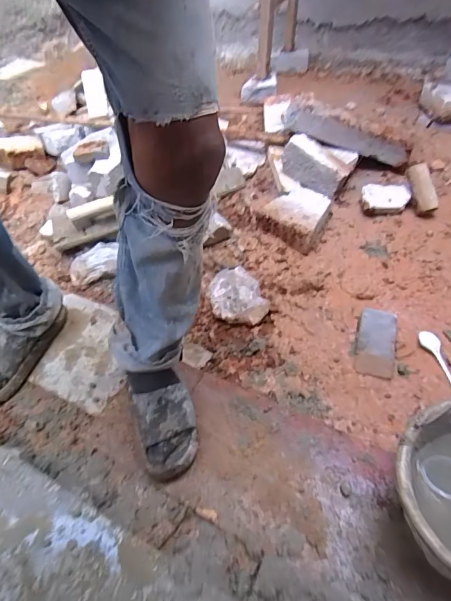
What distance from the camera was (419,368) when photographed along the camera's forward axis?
0.871 meters

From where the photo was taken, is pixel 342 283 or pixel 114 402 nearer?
pixel 114 402

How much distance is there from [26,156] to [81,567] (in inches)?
59.92

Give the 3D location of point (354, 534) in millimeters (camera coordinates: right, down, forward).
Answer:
(197, 364, 618)

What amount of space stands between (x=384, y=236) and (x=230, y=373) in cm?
62.6

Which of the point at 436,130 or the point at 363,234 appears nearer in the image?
the point at 363,234

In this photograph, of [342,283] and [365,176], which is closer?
[342,283]

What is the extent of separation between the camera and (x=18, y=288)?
2.390 ft

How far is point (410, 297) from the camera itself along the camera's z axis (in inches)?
39.65

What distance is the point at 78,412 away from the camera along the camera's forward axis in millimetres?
767

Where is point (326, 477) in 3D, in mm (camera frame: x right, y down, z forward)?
(169, 305, 684)

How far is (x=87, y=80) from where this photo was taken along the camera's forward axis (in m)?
1.555

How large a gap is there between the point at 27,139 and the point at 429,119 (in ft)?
5.183

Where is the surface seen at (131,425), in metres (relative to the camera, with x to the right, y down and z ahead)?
(-0.185, 0.244, 0.736)

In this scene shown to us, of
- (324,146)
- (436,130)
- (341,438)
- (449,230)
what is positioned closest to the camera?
(341,438)

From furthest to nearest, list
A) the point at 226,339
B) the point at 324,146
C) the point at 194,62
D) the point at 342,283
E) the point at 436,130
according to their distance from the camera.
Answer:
the point at 436,130 > the point at 324,146 > the point at 342,283 > the point at 226,339 > the point at 194,62

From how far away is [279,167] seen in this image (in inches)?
52.58

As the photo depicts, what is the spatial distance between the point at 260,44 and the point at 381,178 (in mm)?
905

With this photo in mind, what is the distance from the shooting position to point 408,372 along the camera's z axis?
33.96 inches

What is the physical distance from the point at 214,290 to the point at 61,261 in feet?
1.514

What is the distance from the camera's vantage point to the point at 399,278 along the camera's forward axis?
3.428ft

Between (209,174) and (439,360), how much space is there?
0.673 metres

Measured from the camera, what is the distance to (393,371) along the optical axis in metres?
0.854
